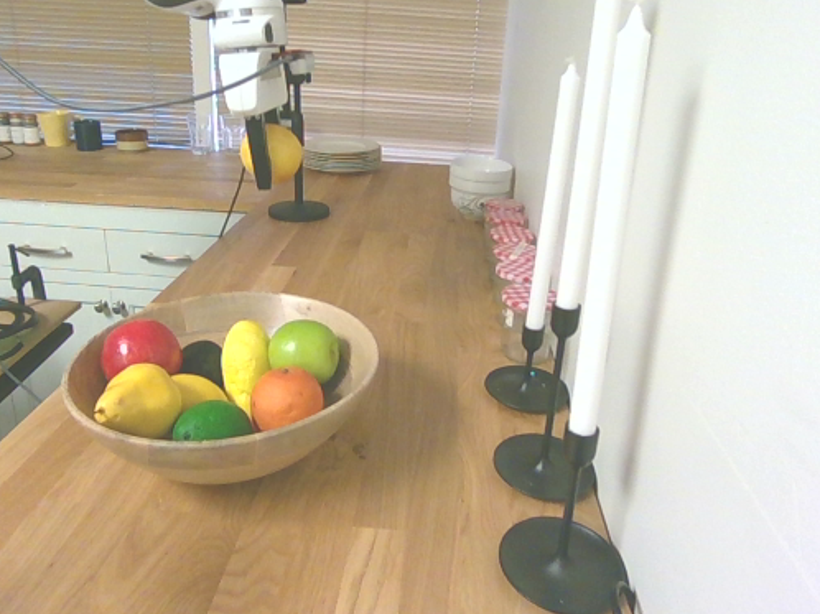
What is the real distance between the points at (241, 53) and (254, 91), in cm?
4.7
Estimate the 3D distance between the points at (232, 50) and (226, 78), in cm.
3.6
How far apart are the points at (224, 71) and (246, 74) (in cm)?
2.6
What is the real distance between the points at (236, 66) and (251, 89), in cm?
3.1
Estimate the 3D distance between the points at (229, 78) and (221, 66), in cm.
1.6
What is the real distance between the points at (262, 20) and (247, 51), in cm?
5.5
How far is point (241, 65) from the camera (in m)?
0.747
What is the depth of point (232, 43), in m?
0.749
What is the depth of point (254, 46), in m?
0.757
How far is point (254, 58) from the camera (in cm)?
74.7
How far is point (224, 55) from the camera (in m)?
0.750
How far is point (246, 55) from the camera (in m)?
0.748
